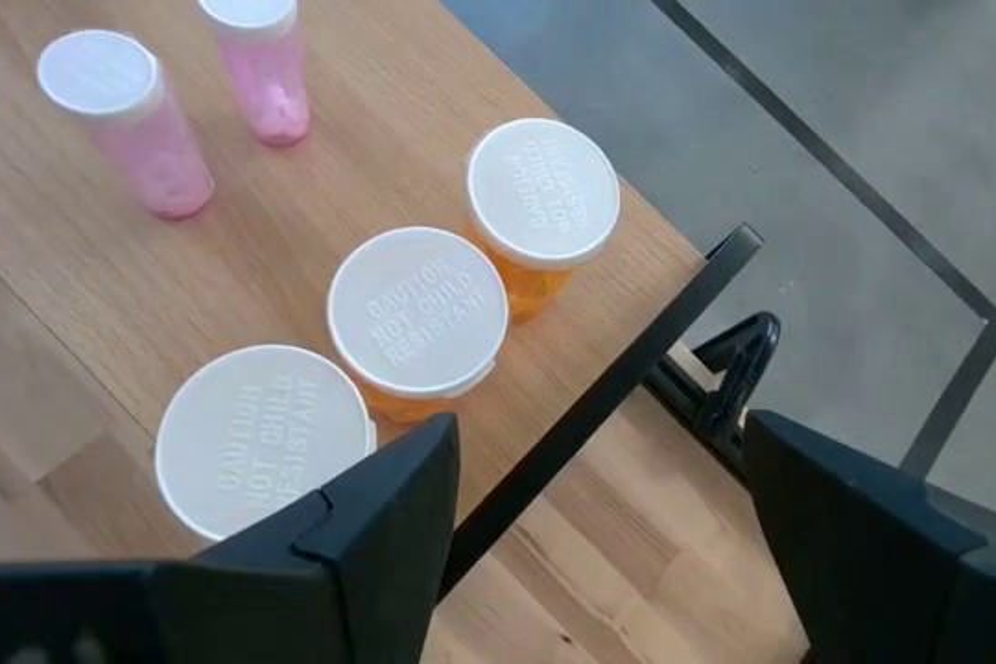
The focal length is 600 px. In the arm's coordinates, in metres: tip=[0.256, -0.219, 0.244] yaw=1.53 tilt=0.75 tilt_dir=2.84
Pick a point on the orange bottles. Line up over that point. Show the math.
Orange bottles: pixel (423, 332)
Spot straight below the gripper: (534, 481)
Error right in the picture ≈ -0.035 m
Error up in the picture ≈ 0.032 m
Picture right, in the arm's axes = (cos(yaw), sin(yaw)) = (cos(1.53), sin(1.53)) = (0.041, 0.999)
Picture up, in the arm's axes = (-sin(yaw), cos(yaw)) = (-0.999, 0.041)
Move = error right × picture right + error up × picture up = -0.035 × (0.041, 0.999) + 0.032 × (-0.999, 0.041) = (-0.033, -0.034) m
Goal = tip + move = (0.256, -0.219) + (-0.033, -0.034) = (0.223, -0.253) m
Length of the move = √((-0.033)² + (-0.034)²) = 0.047 m
Lined up before the move (within 0.02 m)? 0.047 ≥ 0.02, so no
